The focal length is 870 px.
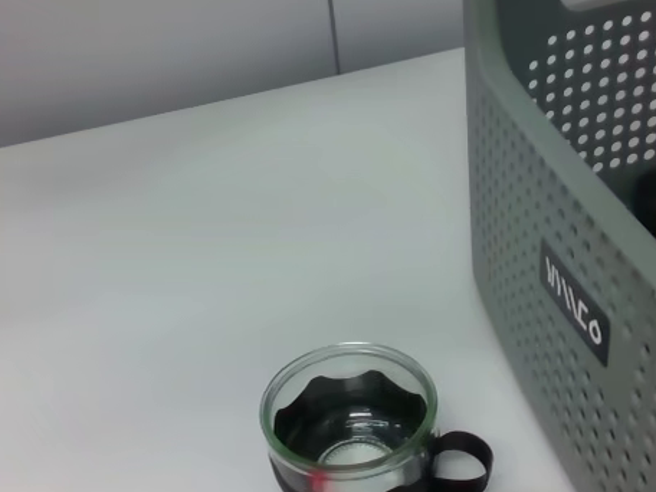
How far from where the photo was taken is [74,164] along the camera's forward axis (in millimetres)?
647

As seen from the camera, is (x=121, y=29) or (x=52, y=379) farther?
(x=121, y=29)

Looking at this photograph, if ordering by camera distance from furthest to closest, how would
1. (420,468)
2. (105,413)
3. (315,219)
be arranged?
(315,219) → (105,413) → (420,468)

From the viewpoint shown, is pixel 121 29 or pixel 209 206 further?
pixel 121 29

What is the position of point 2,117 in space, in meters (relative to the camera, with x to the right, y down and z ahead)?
(-0.267, -0.105, 0.712)

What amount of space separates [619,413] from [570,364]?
0.036 meters

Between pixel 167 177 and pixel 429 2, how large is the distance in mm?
258

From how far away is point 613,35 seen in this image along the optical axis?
1.494 ft

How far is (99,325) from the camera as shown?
0.495 meters

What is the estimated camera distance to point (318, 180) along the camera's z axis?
58.7 cm

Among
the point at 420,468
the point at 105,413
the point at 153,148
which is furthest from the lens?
the point at 153,148

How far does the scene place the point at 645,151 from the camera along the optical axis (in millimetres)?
499

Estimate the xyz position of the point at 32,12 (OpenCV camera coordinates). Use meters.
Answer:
(-0.223, -0.176, 0.663)

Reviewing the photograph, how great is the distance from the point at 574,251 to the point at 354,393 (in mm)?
140

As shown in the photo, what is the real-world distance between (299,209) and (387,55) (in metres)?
0.224

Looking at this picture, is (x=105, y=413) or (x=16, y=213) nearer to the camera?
(x=105, y=413)

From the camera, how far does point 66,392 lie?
45.5 cm

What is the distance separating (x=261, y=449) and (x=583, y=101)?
247 mm

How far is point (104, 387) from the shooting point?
455 millimetres

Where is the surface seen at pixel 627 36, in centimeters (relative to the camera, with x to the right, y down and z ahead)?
(15.2, -10.6, 45.8)

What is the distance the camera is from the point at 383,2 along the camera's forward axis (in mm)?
698

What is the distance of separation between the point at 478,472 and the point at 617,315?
13.1 centimetres

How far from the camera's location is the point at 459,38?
73.5cm
